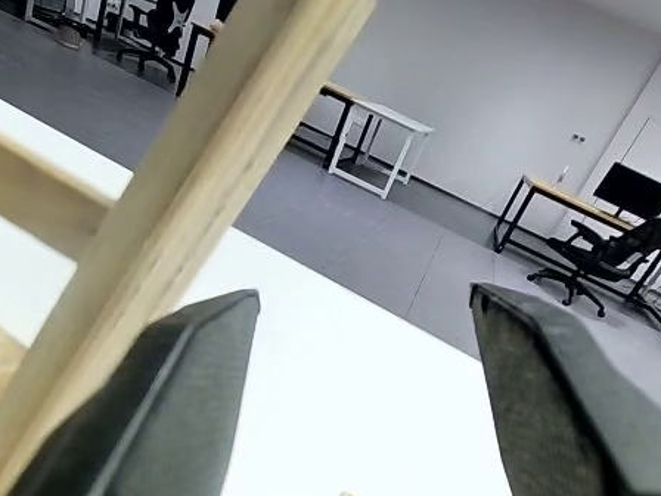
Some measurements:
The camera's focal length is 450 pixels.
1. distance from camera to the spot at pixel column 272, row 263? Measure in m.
0.479 meters.
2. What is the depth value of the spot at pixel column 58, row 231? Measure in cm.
16.6 centimeters.
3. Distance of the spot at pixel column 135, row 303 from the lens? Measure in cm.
14.8 centimeters.
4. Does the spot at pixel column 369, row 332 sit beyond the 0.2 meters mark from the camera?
Yes.
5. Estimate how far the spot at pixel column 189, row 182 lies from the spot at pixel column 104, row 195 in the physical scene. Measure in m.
0.047 meters.
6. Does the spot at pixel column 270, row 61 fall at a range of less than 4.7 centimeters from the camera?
No.
